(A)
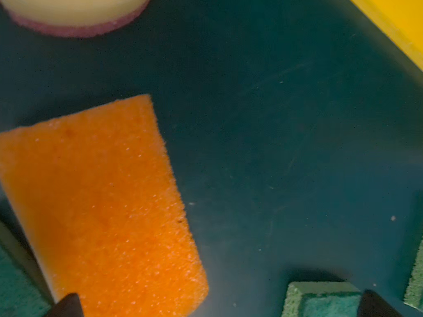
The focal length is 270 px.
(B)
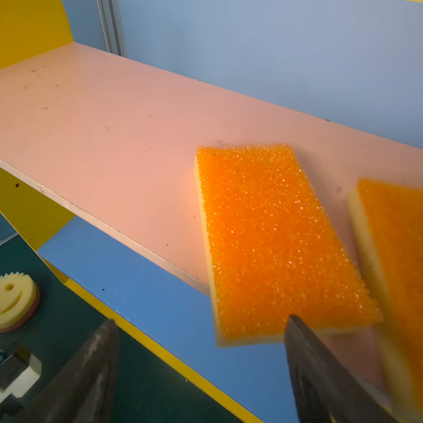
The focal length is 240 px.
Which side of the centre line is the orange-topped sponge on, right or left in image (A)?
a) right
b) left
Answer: b)
